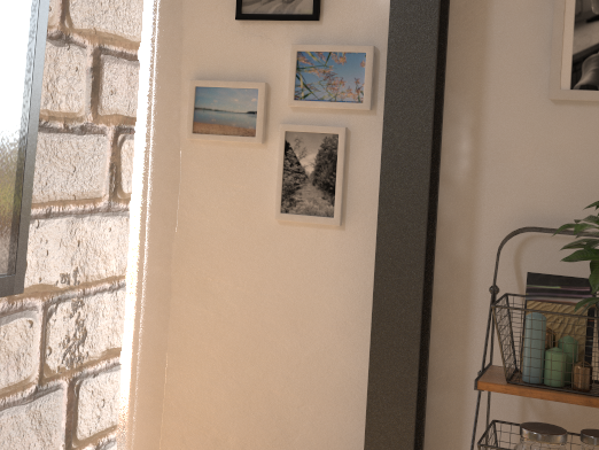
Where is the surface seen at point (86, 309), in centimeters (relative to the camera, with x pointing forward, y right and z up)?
(88, -18, -7)

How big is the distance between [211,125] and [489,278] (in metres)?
0.92

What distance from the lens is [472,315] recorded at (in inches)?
113

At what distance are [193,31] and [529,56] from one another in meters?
1.00

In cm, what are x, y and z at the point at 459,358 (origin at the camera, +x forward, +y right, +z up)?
(288, 43, -36)

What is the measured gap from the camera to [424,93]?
106 inches

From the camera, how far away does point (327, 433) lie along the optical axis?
3021 millimetres

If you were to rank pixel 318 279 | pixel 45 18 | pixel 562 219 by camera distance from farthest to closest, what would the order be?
1. pixel 318 279
2. pixel 562 219
3. pixel 45 18

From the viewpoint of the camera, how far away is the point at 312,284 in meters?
3.01

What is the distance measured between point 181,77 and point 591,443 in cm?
154

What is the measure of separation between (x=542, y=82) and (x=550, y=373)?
2.56ft

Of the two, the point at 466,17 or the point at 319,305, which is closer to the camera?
the point at 466,17

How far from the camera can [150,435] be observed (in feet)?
10.3

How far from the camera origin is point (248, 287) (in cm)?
307

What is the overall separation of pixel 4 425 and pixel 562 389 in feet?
6.20

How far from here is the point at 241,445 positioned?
10.2 feet

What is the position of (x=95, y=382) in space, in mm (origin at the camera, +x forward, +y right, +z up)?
(908, -181, -140)

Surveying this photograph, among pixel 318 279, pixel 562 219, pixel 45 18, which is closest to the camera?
pixel 45 18

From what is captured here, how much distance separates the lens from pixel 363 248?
2953 millimetres

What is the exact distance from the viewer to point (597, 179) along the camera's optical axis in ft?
8.98

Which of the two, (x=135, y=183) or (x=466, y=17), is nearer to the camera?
(x=466, y=17)

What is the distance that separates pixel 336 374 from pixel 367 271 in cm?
31
